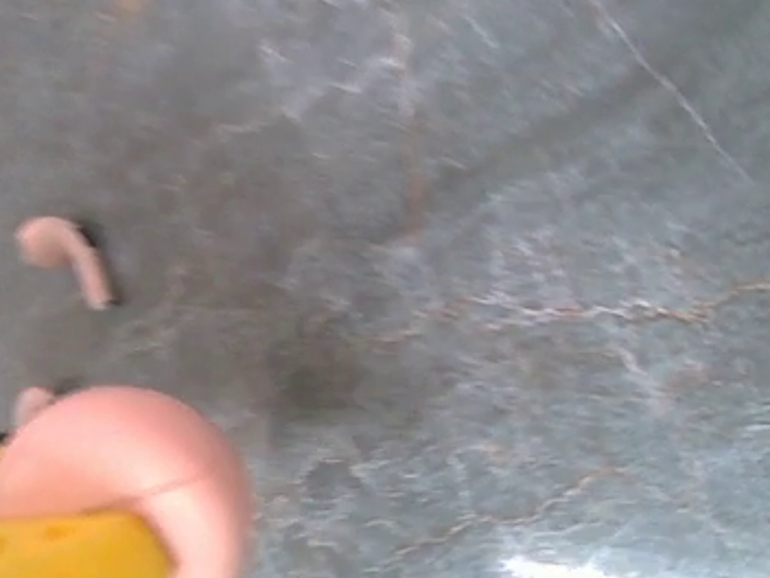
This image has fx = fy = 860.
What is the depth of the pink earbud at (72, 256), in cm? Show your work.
Actual size ≈ 3.1 cm
Opposite edges: (24, 222), (113, 285)
Size in pixels = √((113 - 24)² + (285 - 222)²) = 109 px
Distance = focal length × actual size / size in pixels = 860 × 3.1 / 109 = 24.5 cm
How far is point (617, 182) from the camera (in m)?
0.13
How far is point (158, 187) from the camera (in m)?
0.22
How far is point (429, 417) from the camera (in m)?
0.17
